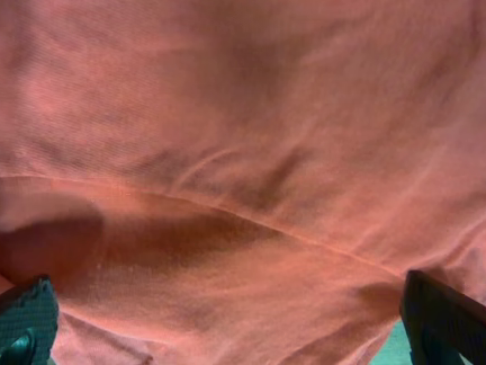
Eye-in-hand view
<question>Tell me how far into the scene the fabric at (219, 138) sits, measured from the camera. In cm, please. Round it. Leave out the unit.</question>
<answer>12</answer>
<question>alignment move for the fabric at (219, 138) (cm)? Round it.</question>
<answer>left by 0, then up by 3</answer>
